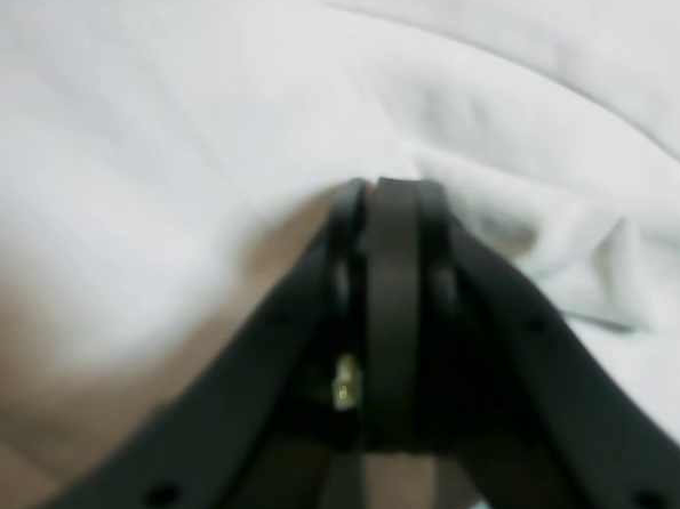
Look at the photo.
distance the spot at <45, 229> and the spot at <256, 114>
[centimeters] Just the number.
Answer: 4.2
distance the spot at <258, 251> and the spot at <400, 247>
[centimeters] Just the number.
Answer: 3.6
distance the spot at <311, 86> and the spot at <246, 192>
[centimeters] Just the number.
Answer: 2.4
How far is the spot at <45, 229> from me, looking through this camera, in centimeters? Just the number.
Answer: 11.4
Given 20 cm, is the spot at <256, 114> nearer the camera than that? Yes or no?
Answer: Yes
